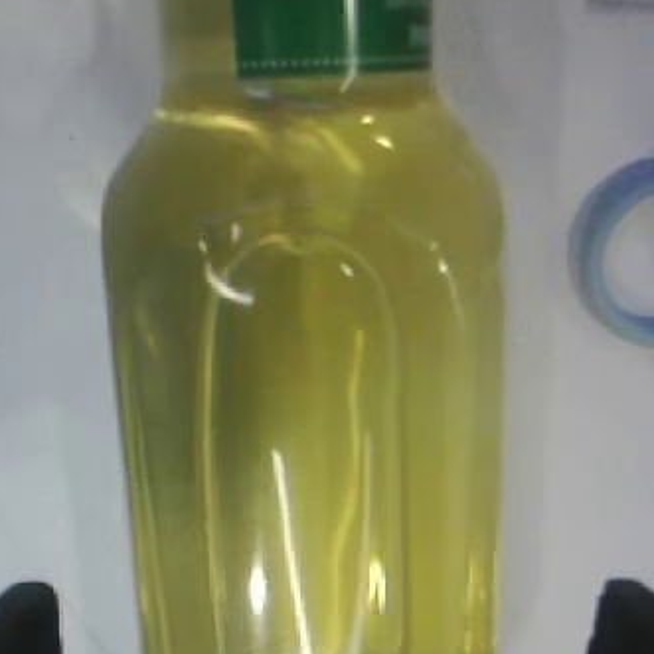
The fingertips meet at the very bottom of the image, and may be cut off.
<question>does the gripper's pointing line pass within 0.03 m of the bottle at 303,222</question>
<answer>No.</answer>
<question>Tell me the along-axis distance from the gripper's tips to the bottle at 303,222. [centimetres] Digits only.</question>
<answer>3.2</answer>
